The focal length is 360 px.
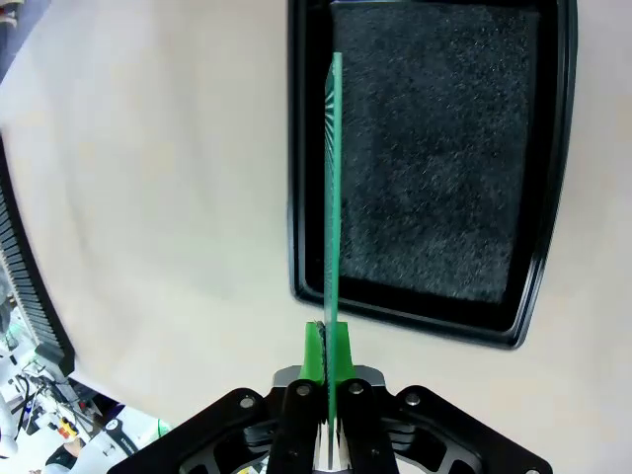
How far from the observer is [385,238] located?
0.636 feet

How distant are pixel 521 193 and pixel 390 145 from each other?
7.1cm

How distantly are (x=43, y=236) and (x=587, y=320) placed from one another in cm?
63.7

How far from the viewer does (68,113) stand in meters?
0.30

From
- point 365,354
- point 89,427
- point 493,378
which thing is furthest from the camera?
point 89,427

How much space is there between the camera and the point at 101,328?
0.43 meters

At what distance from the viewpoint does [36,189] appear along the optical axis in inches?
15.67

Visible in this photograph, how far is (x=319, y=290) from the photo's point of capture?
21.1 cm

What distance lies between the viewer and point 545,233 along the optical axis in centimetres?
14.1

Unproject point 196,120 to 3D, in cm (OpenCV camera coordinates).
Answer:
(-8.6, -8.7, 23.3)

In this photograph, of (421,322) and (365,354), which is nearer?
(421,322)

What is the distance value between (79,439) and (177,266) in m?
1.97

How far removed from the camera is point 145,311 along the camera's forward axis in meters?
0.35

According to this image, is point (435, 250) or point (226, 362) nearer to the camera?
point (435, 250)

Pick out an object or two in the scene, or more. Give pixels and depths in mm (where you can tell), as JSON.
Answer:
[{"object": "PCB", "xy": [333, 189]}, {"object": "black tray", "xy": [553, 197], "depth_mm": 135}]

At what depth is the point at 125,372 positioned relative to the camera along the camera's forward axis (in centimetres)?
45.0

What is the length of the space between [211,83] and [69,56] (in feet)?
0.72

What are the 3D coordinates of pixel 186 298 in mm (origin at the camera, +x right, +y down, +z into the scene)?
(-119, 50, 308)
